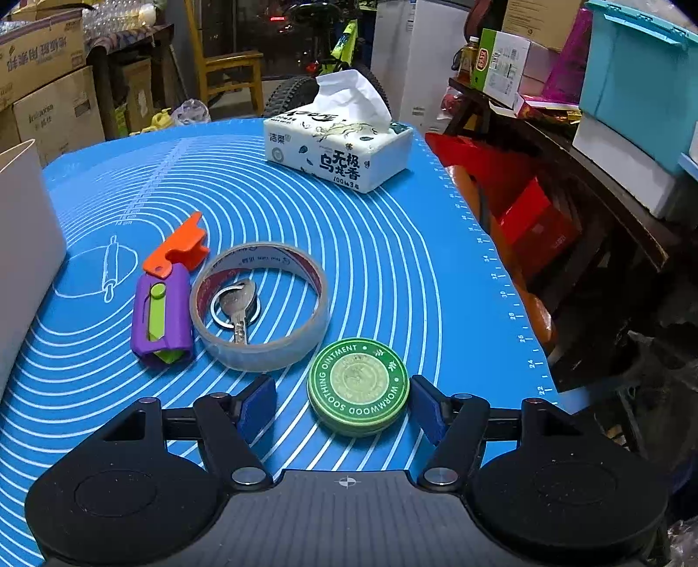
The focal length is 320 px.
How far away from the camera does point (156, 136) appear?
404 millimetres

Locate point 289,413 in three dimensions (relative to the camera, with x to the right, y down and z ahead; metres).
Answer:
(-0.029, 0.054, 0.157)

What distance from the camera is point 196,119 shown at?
1360 millimetres

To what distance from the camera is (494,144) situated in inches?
35.75

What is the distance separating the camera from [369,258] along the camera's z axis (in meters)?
0.236

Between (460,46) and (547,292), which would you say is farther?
(460,46)

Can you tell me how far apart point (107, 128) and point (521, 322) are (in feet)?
4.541

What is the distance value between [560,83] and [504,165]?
31.9 centimetres

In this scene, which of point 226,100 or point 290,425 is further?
point 226,100

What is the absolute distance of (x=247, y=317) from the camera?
18.9 cm

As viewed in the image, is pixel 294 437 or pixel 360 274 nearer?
pixel 294 437

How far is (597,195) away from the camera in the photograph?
1.416 feet

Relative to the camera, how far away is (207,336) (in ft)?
0.534

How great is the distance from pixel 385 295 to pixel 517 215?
629 millimetres

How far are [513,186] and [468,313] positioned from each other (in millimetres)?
810

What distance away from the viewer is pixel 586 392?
1.925 ft

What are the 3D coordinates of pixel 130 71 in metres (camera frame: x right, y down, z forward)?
(-0.947, -1.026, 0.898)

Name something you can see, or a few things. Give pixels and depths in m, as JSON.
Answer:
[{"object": "tape roll", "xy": [259, 305], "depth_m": 0.198}, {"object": "tissue pack", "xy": [338, 145], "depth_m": 0.268}, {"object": "green ointment tin", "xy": [358, 385], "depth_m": 0.149}, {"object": "blue mat", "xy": [392, 261], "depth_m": 0.236}, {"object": "key", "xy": [237, 307], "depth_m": 0.190}]
